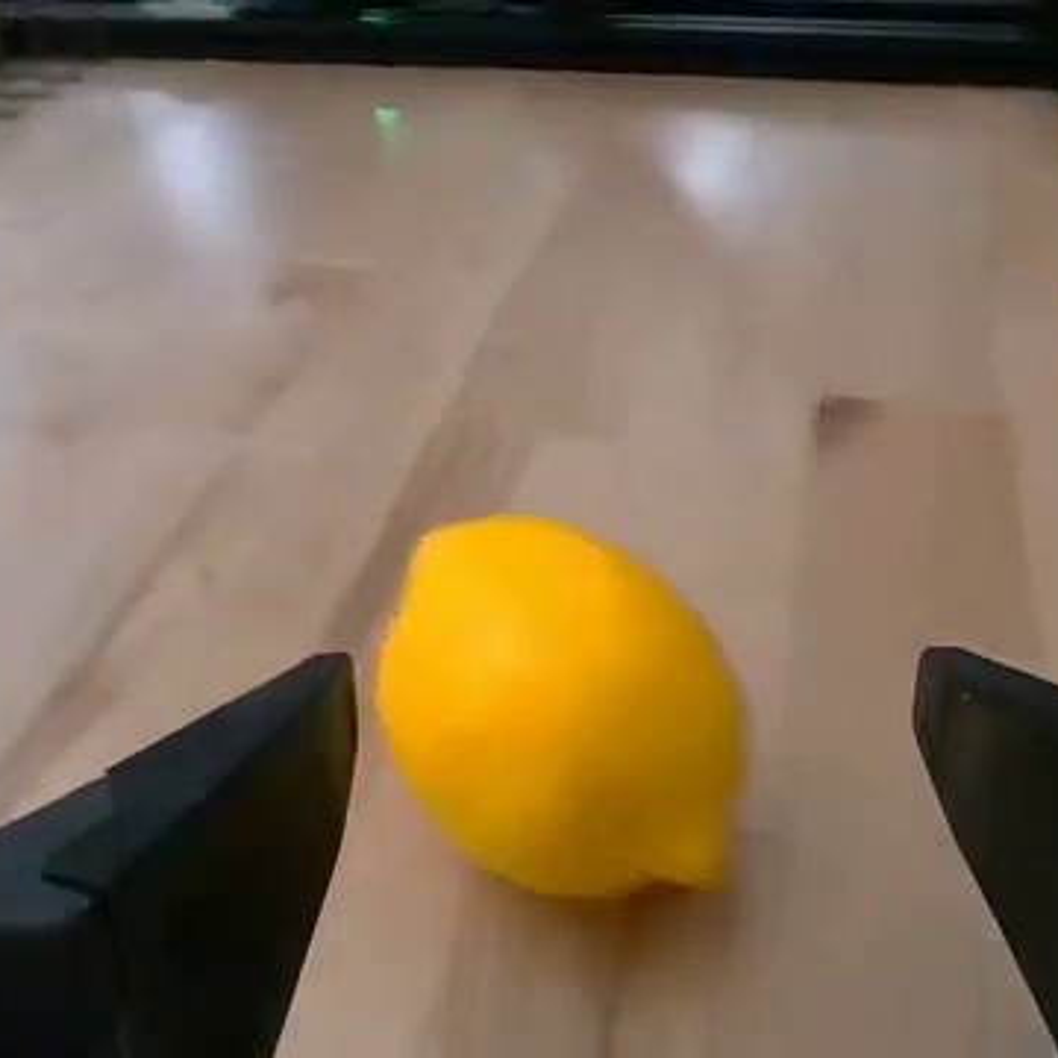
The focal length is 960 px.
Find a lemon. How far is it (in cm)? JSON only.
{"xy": [556, 686], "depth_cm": 12.9}
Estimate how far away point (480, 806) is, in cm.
12.9
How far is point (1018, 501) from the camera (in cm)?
22.6
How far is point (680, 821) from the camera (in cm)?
13.0
